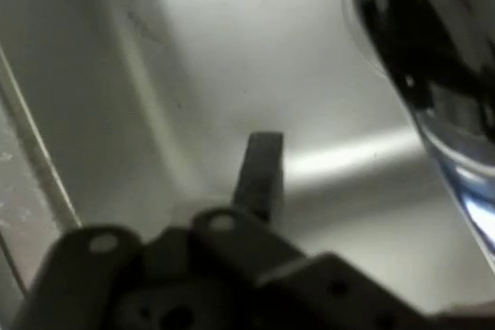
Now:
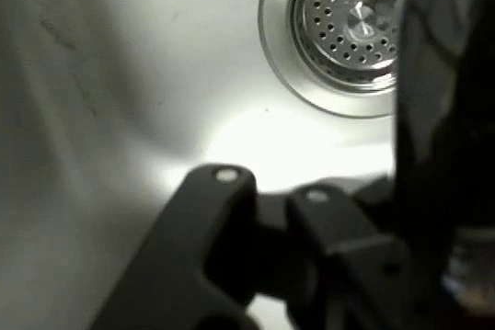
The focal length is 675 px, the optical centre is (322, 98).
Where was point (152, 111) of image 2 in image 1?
[238, 100]
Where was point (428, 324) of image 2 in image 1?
on the gripper
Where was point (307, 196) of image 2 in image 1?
on the gripper
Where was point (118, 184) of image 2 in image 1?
[208, 176]
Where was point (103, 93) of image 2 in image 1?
[189, 85]
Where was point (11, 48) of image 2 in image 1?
[106, 41]
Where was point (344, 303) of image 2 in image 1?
on the gripper
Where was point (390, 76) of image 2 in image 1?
hidden
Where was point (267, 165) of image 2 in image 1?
[352, 144]
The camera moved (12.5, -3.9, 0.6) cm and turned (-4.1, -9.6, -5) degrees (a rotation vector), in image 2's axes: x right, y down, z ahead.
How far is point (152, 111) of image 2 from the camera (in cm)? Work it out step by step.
Match in image 1: (238, 100)
Lens distortion: small
Without the rotation = (238, 100) rotated by (4.1, 9.6, 5) degrees = (354, 49)
Disparity in x = 354 - 152 = 202 px
Pixels from centre = 354 - 322 = 32 px
Depth = (focal length * move right - pixels from centre * move ahead) / disparity = (675 * 12.5 - 32 * 0.6) / 202 = (8437.5 - 19.2) / 202 = 8418.3 / 202 = 41.7 cm
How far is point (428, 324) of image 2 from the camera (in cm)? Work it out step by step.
Match in image 1: it moves with the camera, so can't triangulate
Depth by eye ~ 8.5 cm
